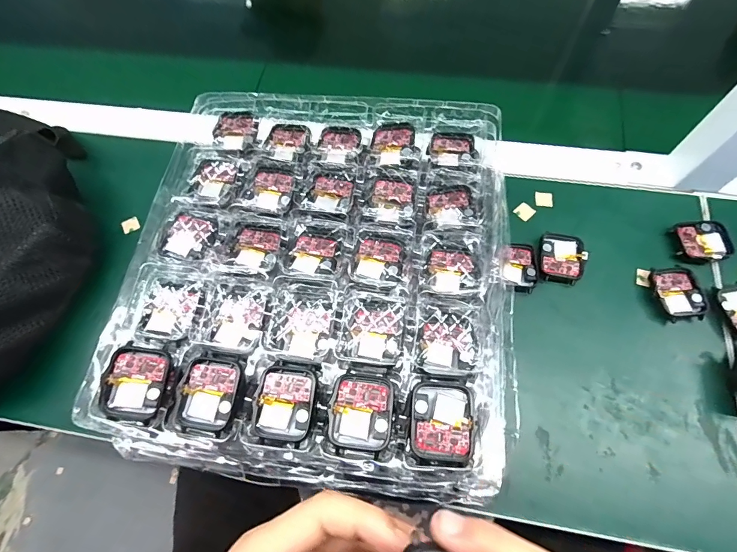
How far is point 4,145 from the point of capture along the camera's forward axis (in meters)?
0.348

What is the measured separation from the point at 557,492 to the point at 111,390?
315 millimetres

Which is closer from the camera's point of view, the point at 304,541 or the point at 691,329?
the point at 304,541

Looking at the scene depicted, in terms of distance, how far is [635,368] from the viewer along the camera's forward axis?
31.4 centimetres

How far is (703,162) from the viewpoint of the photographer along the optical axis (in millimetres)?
337

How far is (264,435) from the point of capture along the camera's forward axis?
240 mm

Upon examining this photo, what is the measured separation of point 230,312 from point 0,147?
277 millimetres

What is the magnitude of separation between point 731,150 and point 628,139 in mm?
98

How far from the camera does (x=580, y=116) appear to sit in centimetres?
42.8

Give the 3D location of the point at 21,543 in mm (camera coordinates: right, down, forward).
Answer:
(-797, 616, 893)

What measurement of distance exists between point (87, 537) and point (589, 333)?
1.194 metres

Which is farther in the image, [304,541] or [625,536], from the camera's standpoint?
[625,536]

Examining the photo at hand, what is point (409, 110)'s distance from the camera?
33.2 cm

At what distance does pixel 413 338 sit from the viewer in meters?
0.259

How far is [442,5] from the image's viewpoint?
76.8 cm

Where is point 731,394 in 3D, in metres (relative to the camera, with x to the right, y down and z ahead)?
(0.283, 0.092, 0.303)

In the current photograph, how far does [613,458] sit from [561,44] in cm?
72.0

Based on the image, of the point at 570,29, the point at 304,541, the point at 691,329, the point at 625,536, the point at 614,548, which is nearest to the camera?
the point at 304,541

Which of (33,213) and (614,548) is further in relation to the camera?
(614,548)

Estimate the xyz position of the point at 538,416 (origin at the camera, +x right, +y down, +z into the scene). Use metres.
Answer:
(0.133, 0.110, 0.305)

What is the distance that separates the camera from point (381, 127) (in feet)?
1.108

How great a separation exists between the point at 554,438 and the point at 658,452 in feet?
0.245

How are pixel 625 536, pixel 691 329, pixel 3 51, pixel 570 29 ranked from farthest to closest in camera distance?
pixel 570 29, pixel 3 51, pixel 691 329, pixel 625 536
